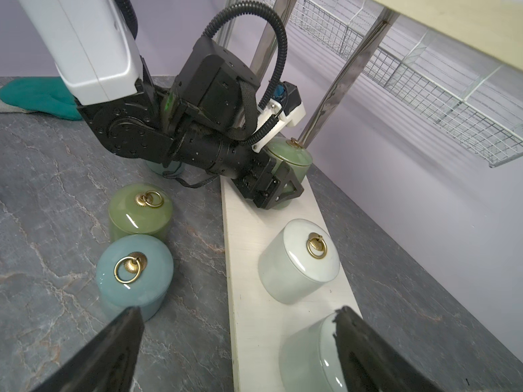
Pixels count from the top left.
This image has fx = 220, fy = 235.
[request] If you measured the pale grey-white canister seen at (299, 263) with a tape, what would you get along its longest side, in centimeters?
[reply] roughly 10.2 cm
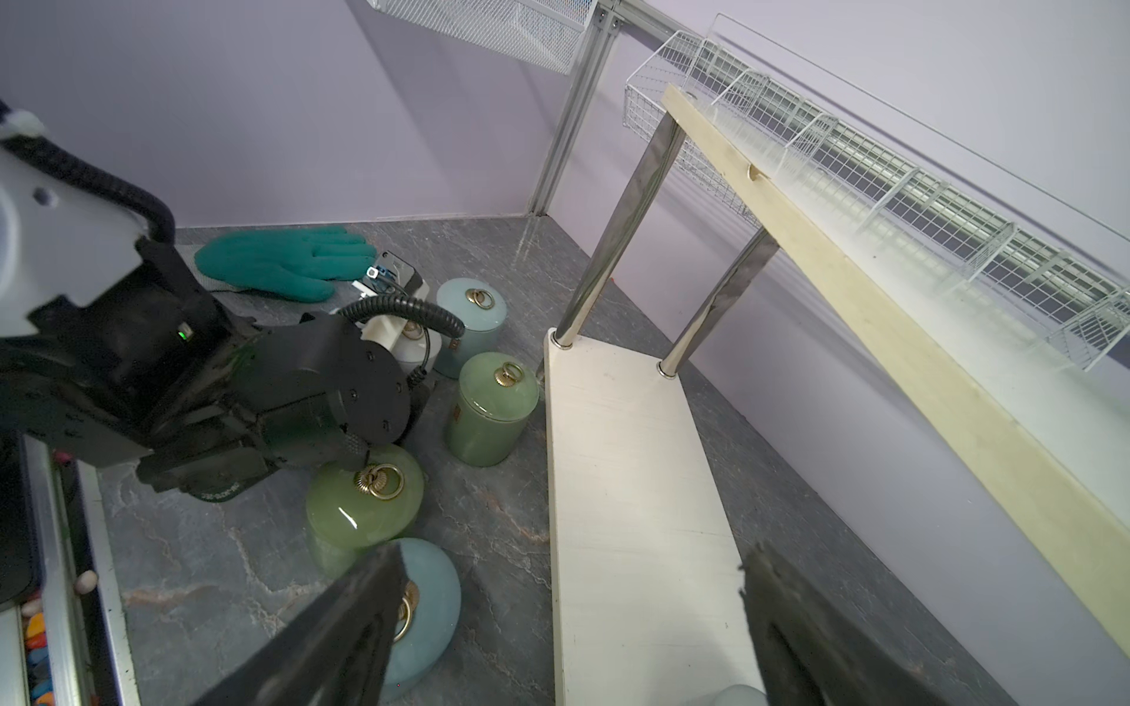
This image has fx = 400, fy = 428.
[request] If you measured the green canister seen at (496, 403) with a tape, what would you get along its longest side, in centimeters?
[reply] roughly 11.0 cm
